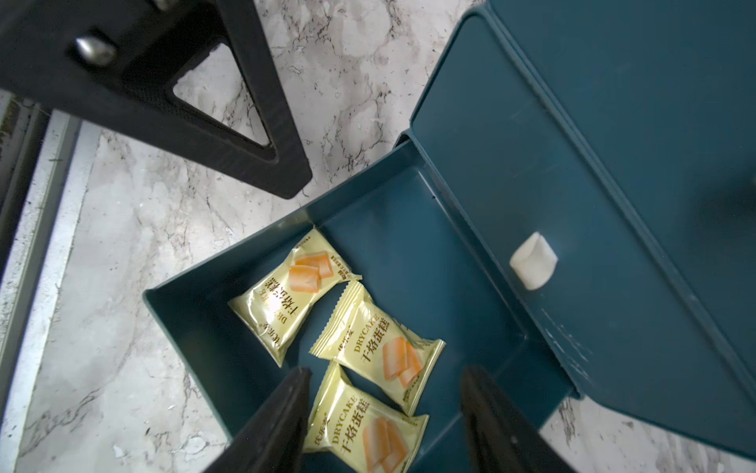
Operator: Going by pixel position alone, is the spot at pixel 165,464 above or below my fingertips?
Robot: In the image, the spot at pixel 165,464 is below the fingertips.
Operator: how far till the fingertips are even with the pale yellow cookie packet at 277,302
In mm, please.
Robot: Looks like 79 millimetres.
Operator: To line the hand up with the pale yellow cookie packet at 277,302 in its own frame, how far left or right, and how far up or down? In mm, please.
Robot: It's 71 millimetres to the left and 31 millimetres down.
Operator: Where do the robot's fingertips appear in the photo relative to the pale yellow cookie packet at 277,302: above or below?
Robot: In the photo, the robot's fingertips are below the pale yellow cookie packet at 277,302.
